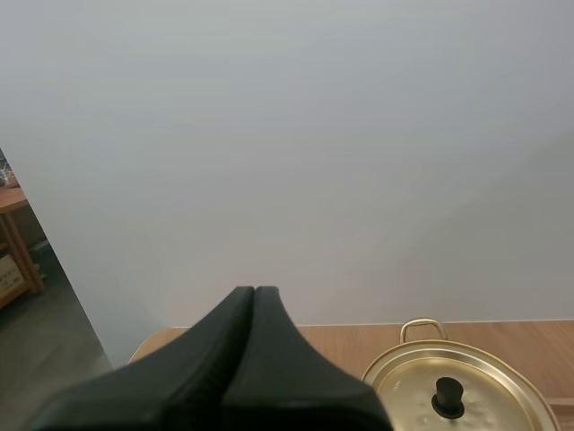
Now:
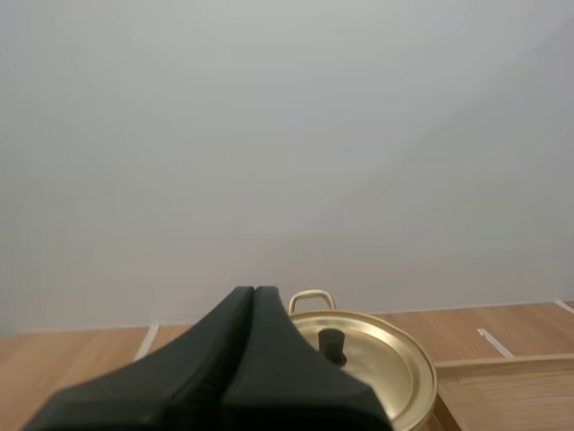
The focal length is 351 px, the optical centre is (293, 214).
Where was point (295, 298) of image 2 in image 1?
[406, 326]
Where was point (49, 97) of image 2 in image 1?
[170, 146]
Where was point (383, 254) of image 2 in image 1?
[493, 267]
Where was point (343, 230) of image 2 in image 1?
[450, 246]
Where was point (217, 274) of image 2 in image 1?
[325, 287]
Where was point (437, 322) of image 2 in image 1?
[554, 336]
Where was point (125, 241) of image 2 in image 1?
[242, 261]
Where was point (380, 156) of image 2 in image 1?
[494, 172]
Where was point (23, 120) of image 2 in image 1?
[152, 168]
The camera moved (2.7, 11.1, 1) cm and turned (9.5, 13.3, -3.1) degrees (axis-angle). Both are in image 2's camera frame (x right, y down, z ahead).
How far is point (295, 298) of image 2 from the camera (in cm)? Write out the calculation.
Same point in image 1: (406, 326)
Lens distortion: small
Corrected for the turn = (406, 326) rotated by (-9.5, -13.3, 3.1) degrees = (318, 392)
Disparity in y = 392 - 298 = 94 px
Pixels from centre = 392 - 214 = 178 px
Depth = (focal length * move down - pixels from centre * move ahead) / disparity = (351 * 11.1 - 178 * 1) / 94 = (3896.1 - 178) / 94 = 3718.1 / 94 = 39.6 cm
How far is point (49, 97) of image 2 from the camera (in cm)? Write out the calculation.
Same point in image 1: (170, 146)
Lens distortion: small
Corrected for the turn = (170, 146) rotated by (-9.5, -13.3, 3.1) degrees = (75, 191)
Disparity in y = 191 - 97 = 94 px
Pixels from centre = 191 - 214 = -23 px
Depth = (focal length * move down - pixels from centre * move ahead) / disparity = (351 * 11.1 - (-23) * 1) / 94 = (3896.1 - (-23)) / 94 = 3919.1 / 94 = 41.7 cm
